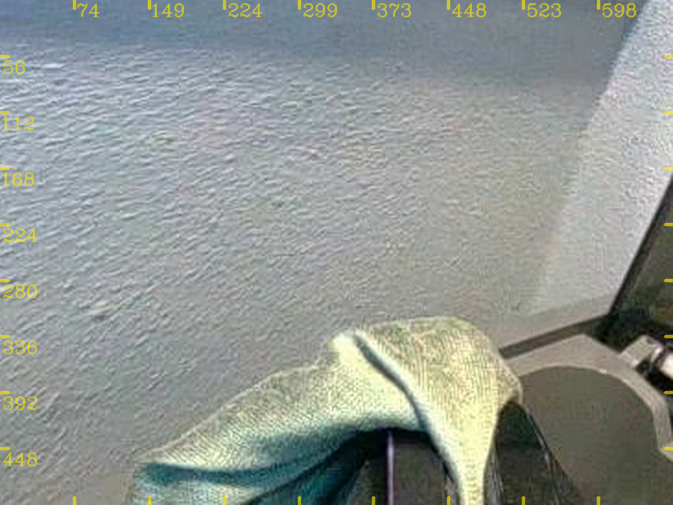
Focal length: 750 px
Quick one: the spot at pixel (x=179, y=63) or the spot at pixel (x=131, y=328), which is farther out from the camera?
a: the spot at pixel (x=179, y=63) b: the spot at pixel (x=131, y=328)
b
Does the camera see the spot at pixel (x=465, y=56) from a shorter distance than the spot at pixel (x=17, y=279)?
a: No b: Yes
a
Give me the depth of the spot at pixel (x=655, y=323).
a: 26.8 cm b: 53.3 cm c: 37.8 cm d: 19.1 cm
c
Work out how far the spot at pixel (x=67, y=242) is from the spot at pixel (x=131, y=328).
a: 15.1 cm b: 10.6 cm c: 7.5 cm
c
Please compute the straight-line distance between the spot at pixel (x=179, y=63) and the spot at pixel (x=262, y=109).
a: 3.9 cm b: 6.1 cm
b
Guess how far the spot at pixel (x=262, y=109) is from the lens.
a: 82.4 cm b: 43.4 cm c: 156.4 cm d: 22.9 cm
b
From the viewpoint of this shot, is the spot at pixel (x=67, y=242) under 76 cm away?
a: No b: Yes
b
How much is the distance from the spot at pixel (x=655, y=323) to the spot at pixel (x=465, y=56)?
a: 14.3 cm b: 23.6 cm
b
